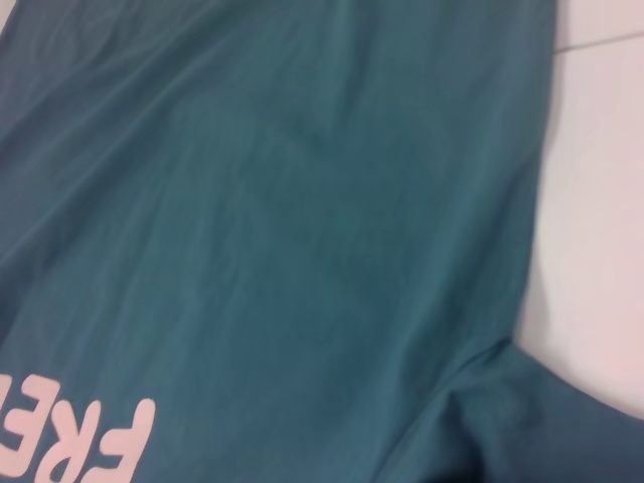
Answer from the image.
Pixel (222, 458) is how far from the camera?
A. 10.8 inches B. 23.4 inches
A. 10.8 inches
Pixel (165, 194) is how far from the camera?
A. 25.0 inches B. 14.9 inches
B. 14.9 inches
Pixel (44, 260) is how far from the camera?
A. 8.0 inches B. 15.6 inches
B. 15.6 inches
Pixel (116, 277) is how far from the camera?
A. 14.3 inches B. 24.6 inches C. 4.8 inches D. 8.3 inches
A. 14.3 inches
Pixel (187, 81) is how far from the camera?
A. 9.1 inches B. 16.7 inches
B. 16.7 inches
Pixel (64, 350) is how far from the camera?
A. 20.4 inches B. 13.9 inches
B. 13.9 inches
